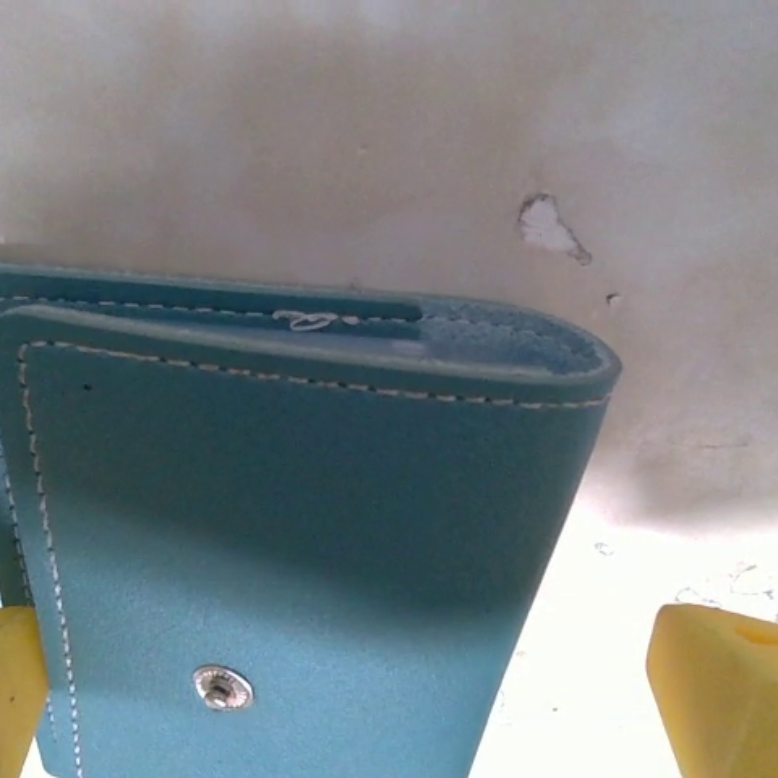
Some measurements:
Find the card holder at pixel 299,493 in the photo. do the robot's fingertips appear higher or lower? The robot's fingertips are lower in the photo.
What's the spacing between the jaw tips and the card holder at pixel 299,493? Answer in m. About 0.032 m from the card holder at pixel 299,493.
